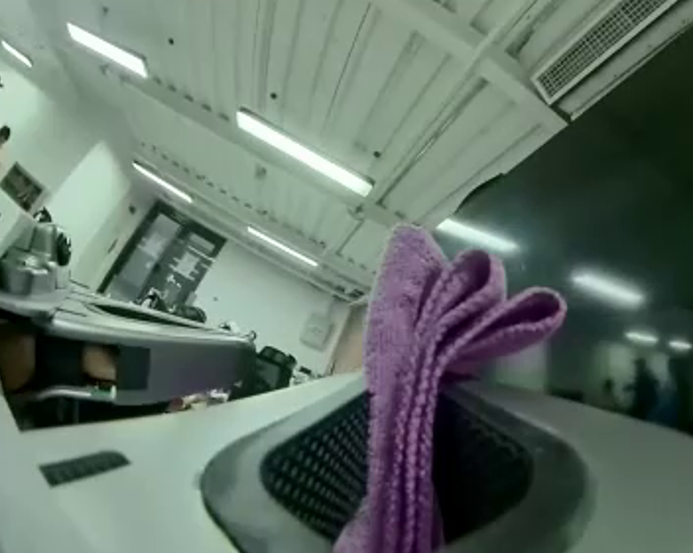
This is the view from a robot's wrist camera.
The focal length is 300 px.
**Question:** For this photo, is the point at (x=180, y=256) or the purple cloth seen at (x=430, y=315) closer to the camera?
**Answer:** The purple cloth seen at (x=430, y=315) is nearer.

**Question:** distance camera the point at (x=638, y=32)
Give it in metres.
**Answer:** It's 0.547 m away.

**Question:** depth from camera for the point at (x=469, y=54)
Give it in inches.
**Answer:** Around 43.6 in.

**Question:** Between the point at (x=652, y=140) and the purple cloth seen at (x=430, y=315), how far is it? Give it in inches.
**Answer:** Roughly 15.8 in in a straight line.

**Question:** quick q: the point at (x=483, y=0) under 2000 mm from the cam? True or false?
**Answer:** True.

